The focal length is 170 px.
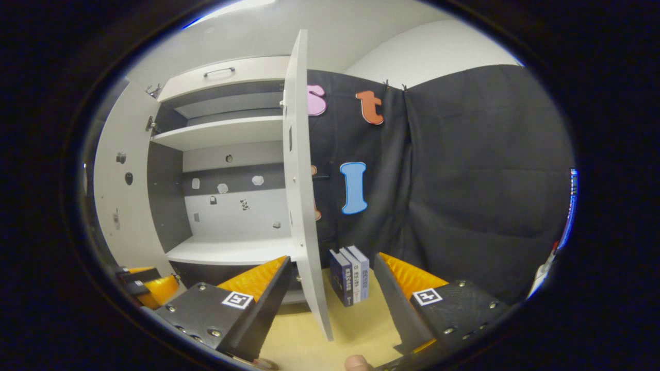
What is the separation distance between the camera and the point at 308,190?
18.5 cm

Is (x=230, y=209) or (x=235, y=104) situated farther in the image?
(x=230, y=209)

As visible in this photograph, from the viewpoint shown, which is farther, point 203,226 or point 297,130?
point 203,226

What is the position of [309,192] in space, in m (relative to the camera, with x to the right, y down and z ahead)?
(-0.023, 0.004, 0.185)

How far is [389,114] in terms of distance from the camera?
0.900 m

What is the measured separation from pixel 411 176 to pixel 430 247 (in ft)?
1.707

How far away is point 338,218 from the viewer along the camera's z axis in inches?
33.99

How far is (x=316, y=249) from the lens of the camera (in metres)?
0.193

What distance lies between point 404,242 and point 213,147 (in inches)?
50.72

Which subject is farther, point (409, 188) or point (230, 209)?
point (409, 188)

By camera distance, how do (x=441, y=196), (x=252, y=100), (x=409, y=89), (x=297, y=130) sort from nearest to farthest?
(x=297, y=130), (x=252, y=100), (x=441, y=196), (x=409, y=89)

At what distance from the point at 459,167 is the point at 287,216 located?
0.912m

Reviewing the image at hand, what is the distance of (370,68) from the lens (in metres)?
1.241

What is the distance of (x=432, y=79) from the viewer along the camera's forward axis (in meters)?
0.714

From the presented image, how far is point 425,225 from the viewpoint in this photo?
2.858 feet

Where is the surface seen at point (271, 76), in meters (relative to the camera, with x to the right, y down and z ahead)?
(-0.175, -0.390, 0.367)

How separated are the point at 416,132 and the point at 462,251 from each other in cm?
86.0

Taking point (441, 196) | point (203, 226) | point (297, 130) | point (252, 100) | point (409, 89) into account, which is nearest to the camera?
point (297, 130)

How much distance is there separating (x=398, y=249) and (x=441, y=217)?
1.334 ft

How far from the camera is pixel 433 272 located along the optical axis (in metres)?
0.795

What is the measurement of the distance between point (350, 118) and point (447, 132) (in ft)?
1.861

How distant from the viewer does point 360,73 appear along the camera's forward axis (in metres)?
1.379

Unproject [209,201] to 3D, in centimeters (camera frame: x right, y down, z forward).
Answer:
(-51.2, 5.9, 57.4)
